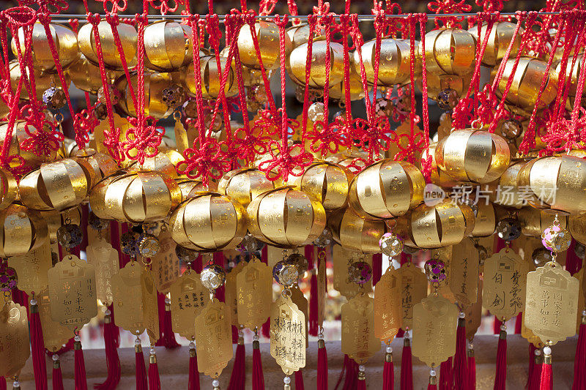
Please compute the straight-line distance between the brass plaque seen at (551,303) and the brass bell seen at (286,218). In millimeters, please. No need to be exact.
approximately 199 mm
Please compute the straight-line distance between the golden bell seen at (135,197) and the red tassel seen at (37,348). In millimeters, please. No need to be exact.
approximately 170 mm
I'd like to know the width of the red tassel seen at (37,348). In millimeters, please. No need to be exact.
approximately 10 mm
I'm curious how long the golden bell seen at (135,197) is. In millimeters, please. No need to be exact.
approximately 63 mm
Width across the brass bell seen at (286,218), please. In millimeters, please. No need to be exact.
approximately 53 mm
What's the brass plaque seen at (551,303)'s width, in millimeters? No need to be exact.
approximately 37 mm
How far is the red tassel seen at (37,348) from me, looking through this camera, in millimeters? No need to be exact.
approximately 617 mm
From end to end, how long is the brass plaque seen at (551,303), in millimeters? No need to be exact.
approximately 57 mm
